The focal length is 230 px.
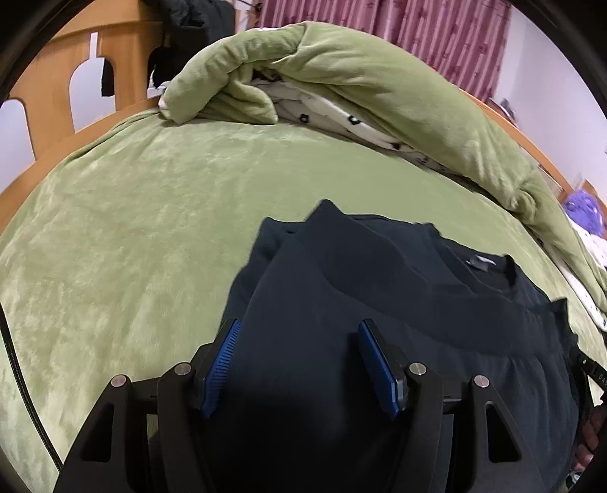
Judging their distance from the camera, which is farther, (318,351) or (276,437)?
(318,351)

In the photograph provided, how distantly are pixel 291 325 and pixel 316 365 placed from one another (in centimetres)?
2.8

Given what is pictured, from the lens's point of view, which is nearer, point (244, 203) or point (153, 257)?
point (153, 257)

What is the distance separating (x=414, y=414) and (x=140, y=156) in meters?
0.441

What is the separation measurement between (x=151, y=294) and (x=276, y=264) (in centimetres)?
10.0

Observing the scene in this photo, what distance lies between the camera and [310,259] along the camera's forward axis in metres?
0.165

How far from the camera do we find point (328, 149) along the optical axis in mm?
376

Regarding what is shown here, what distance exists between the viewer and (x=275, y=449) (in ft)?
0.280

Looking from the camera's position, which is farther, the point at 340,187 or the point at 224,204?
the point at 340,187

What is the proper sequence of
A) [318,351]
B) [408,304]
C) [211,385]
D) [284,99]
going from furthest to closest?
1. [284,99]
2. [408,304]
3. [318,351]
4. [211,385]

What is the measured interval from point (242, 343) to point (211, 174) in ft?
0.762

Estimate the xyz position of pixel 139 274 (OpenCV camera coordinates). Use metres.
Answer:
(-0.132, 0.009, 0.160)

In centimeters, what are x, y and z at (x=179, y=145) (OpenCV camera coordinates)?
(-20.5, -20.2, 32.4)

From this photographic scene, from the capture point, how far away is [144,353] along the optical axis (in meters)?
0.122

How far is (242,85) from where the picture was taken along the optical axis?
14.37 inches

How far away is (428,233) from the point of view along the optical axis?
0.766 feet

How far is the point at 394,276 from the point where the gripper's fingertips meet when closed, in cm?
8.4

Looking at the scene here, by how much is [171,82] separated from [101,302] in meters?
0.450

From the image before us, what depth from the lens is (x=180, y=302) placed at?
15.3 centimetres

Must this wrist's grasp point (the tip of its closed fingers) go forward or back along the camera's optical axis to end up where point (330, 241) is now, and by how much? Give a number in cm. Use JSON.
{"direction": "forward", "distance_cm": 4.1}

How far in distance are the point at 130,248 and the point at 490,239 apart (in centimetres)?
50.0

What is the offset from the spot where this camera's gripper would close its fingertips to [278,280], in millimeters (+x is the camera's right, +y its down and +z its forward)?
(-14, -24, 19)

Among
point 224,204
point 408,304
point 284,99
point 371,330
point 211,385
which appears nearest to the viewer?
point 211,385

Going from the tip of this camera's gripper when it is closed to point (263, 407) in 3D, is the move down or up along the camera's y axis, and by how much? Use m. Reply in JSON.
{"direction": "down", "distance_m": 0.037}

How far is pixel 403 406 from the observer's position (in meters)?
0.060

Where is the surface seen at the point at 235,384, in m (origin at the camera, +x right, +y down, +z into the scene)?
(-0.033, 0.062, 0.105)

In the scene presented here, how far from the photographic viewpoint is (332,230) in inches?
6.96
